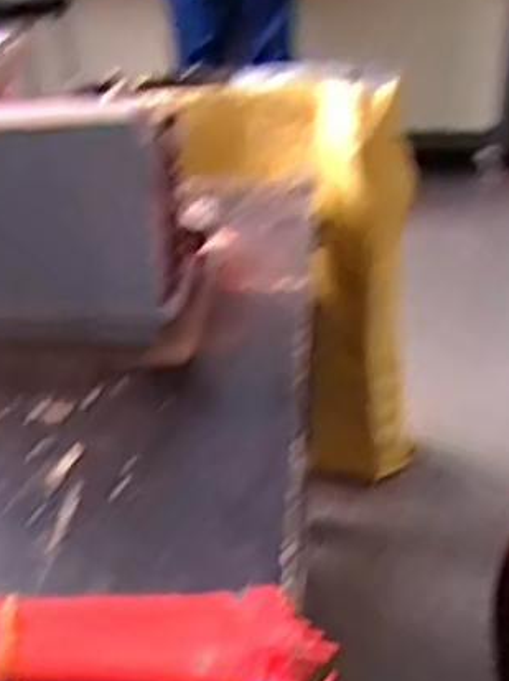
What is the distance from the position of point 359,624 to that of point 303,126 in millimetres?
627

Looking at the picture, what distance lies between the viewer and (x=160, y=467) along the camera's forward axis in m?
0.71

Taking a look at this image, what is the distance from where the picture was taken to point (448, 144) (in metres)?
2.67

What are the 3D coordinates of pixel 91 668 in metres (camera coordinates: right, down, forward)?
(-0.083, 0.168, 0.488)

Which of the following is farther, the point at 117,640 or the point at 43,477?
the point at 43,477

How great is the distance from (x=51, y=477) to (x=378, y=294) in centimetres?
76.3

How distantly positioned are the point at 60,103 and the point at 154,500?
308 millimetres

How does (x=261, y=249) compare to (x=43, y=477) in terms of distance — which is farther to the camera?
(x=261, y=249)

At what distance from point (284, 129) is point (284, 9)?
1.32 meters

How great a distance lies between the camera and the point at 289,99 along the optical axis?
125.9 cm

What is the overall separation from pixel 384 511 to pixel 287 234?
60.7 centimetres

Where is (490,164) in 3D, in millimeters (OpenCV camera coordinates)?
(641, -476, 2838)

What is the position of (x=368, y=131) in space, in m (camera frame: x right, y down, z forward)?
(0.134, -0.248, 1.234)

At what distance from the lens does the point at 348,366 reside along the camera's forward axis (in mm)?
1422

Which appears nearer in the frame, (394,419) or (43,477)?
(43,477)

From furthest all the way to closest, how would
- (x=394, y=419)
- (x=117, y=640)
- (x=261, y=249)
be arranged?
(x=394, y=419), (x=261, y=249), (x=117, y=640)

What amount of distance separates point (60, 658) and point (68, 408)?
0.30 meters

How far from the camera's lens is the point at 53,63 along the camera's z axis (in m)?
2.13

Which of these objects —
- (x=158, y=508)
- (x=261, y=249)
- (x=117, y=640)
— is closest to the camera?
(x=117, y=640)

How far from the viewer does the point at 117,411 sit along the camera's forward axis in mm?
768

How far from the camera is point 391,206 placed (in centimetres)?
129.7

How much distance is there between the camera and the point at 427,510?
1.52 meters

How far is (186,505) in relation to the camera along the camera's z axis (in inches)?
26.80
